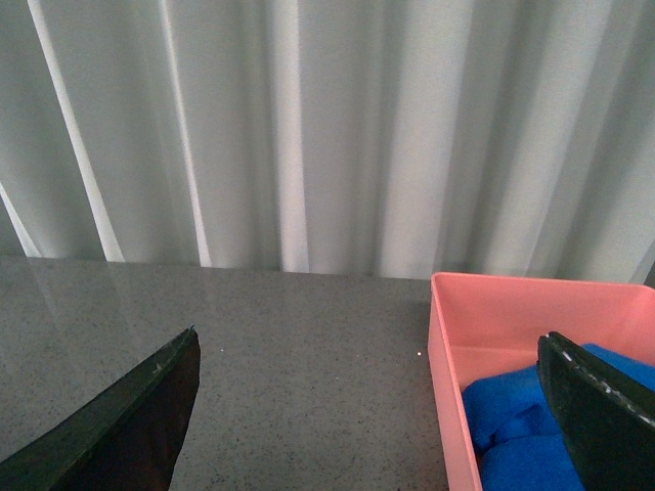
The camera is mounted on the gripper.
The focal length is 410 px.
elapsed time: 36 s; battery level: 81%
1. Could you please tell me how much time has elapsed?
The elapsed time is 36 seconds.
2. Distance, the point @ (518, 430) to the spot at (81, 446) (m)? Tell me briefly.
Around 0.360 meters, point to point.
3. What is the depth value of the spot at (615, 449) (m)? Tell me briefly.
Around 0.076 meters.
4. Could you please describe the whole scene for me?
A pink, open-topped bin stands at the right of a speckled grey surface, with some bunched-up blue fabric inside it. Pale curtain-like material hangs in folds across the back. Two dark gripper fingers reach in from the lower left and lower right, and the rest of the surface looks mostly clear.
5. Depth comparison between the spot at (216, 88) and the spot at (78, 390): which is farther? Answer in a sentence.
I think the spot at (216, 88).
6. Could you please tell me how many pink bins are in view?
There is one pink bin.
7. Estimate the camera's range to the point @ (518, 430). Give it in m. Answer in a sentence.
The point @ (518, 430) sits about 0.338 meters away.
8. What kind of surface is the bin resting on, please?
A speckled grey tabletop
